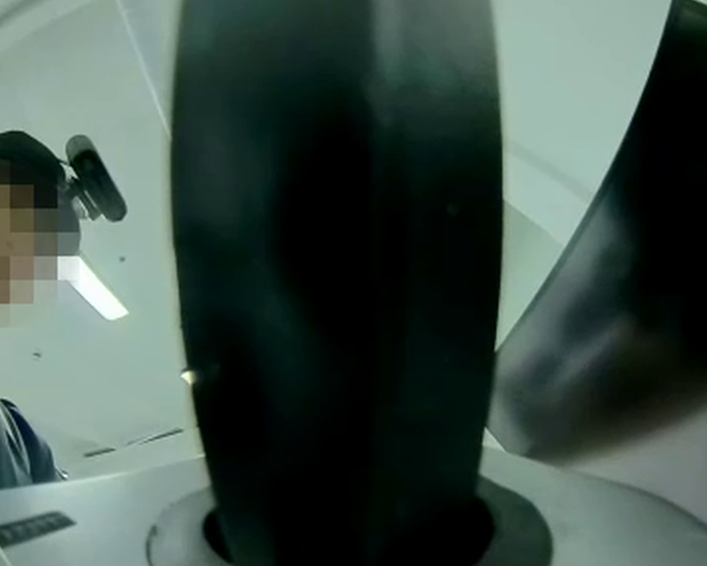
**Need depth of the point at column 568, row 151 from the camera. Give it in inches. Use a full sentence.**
Along the camera's viewing axis, the point at column 568, row 151 is 14.4 in out.

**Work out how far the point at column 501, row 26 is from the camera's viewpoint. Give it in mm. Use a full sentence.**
The point at column 501, row 26 appears at a camera distance of 333 mm.

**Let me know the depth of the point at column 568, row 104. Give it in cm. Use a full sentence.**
The camera is separated from the point at column 568, row 104 by 32.7 cm.

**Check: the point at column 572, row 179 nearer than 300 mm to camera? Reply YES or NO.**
NO

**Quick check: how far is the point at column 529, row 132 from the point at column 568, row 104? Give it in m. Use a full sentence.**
As the crow flies, the point at column 529, row 132 to the point at column 568, row 104 is 0.079 m.

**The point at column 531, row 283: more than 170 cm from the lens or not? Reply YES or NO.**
NO

